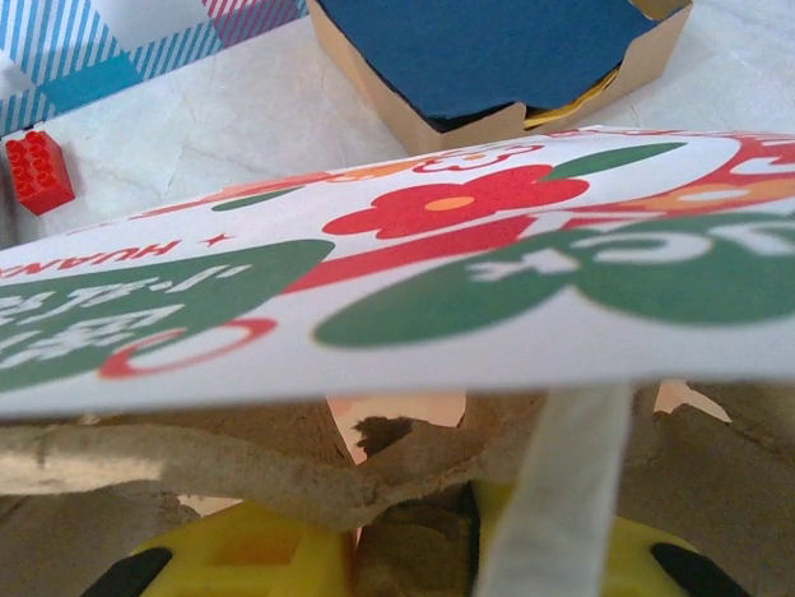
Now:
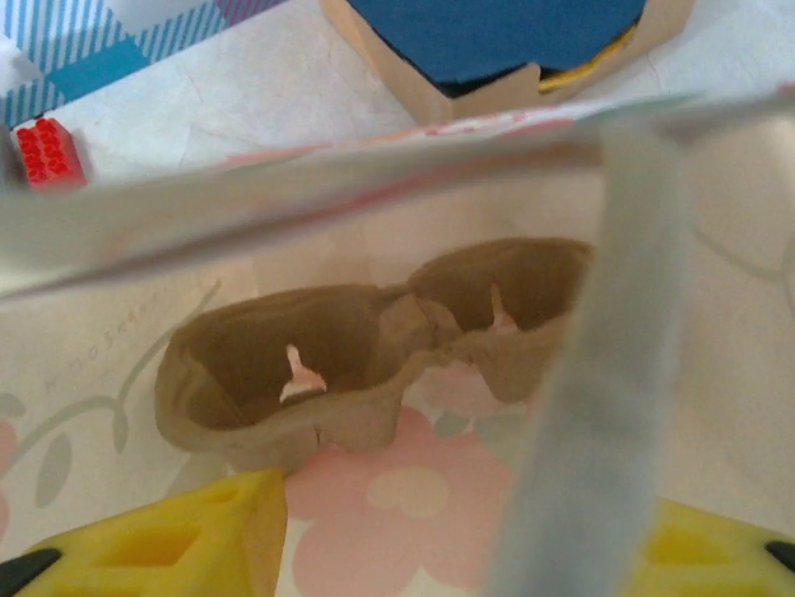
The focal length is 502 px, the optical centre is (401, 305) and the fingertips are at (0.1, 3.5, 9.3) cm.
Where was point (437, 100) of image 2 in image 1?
[426, 132]
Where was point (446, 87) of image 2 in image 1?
[436, 122]
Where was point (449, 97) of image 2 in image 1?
[438, 131]
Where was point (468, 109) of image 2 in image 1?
[455, 140]
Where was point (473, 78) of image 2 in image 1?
[462, 114]
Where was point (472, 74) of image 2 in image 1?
[461, 111]
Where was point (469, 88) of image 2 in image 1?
[458, 124]
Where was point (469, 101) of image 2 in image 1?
[457, 134]
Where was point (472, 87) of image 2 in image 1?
[460, 123]
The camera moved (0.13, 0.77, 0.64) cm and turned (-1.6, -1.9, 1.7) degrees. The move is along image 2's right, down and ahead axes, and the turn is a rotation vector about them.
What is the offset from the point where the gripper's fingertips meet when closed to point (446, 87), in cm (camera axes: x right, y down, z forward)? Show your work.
In image 1: (436, 122)
Lens distortion: small
Corrected for the turn = (436, 122) rotated by (1.6, 1.9, -1.7) degrees = (448, 104)
Disparity in y = 104 - 87 = 17 px
Pixels from centre = 104 - 305 = -201 px
Depth = (focal length · move down - pixels from centre · move ahead) / disparity = (502 · 0.77 - (-201) · 0.64) / 17 = (386.54 - (-128.64)) / 17 = 515.18 / 17 = 30.3 cm
Right of the camera = (x - centre x) · depth / focal length = (446 - 401) · 30.3 / 502 = 2.7 cm
Down from the camera = (y - centre y) · depth / focal length = (87 - 305) · 30.3 / 502 = -13.2 cm
Offset = (right, down, depth) - fingertips = (2.7, -13.2, 30.3) - (0.1, 3.5, 9.3) = (2.6, -16.7, 21.0) cm
Would the fingertips close on that exact spot? no
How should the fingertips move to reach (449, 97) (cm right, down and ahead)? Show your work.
In image 1: (438, 131)
Lens distortion: small, but the point shifts too little to triangulate reliably
Estimated depth ≈ 29.4 cm
Right of the camera = (x - centre x) · depth / focal length = (449 - 401) · 29.4 / 502 = 2.8 cm
Down from the camera = (y - centre y) · depth / focal length = (97 - 305) · 29.4 / 502 = -12.2 cm
Offset = (right, down, depth) - fingertips = (2.8, -12.2, 29.4) - (0.1, 3.5, 9.3) = (2.7, -15.7, 20.1) cm
Would the fingertips close on that exact spot? no
